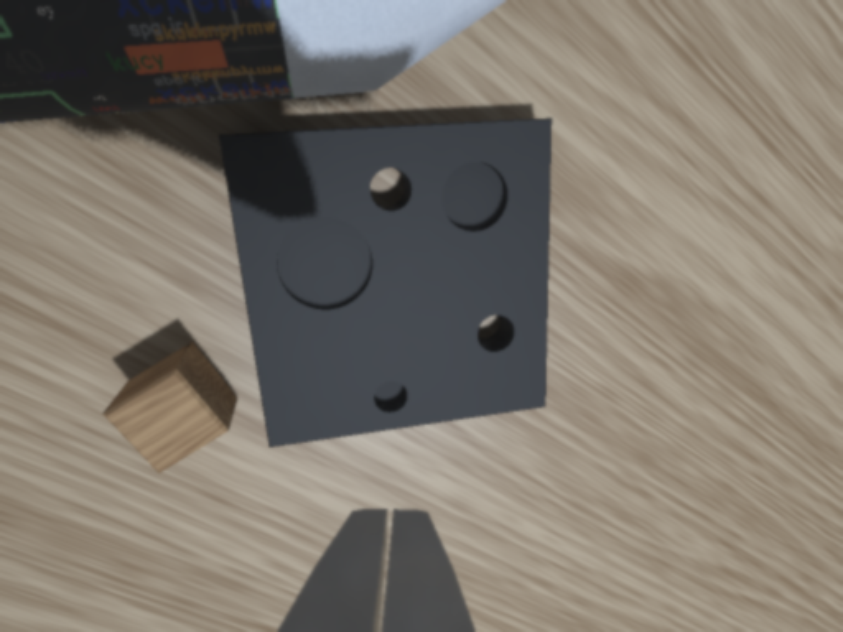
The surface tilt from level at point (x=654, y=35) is 0°.
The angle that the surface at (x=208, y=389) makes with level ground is 90°.
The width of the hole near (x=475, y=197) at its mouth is 2 cm.
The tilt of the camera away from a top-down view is 21°.
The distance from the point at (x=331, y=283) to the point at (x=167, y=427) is 7 cm.
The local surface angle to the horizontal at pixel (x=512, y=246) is 0°.
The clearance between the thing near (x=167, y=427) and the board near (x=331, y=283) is 1 cm.
